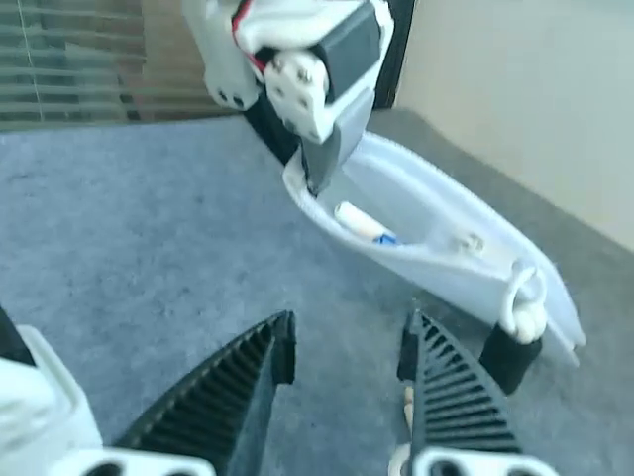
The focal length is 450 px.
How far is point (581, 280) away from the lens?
417mm

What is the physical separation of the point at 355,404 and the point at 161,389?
0.118m

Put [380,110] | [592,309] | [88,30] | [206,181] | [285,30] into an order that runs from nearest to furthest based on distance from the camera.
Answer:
[285,30] → [592,309] → [206,181] → [88,30] → [380,110]

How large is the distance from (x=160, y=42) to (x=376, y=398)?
0.572m

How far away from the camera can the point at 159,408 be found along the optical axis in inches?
3.37

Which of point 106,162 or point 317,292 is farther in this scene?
point 106,162

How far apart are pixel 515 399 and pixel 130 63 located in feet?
2.034

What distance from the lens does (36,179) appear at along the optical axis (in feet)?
1.477

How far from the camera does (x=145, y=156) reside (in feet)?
1.714

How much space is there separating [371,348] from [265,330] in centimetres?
21.2

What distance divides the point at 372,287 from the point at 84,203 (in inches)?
11.17

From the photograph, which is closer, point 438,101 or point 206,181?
point 206,181

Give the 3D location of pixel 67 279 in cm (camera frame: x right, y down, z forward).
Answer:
(-19.7, 3.1, 34.0)

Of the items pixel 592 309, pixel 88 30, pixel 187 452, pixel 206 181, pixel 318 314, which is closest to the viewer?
pixel 187 452

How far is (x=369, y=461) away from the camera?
24.8 centimetres

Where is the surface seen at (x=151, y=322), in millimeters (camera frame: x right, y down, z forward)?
(-124, 59, 313)

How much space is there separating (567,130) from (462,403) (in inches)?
19.97

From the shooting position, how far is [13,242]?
367 mm

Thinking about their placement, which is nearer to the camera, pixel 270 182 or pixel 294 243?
pixel 294 243

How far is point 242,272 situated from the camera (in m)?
0.370

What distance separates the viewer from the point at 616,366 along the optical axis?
0.330 metres

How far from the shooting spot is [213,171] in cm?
51.0

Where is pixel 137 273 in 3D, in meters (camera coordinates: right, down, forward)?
(-0.151, 0.027, 0.354)
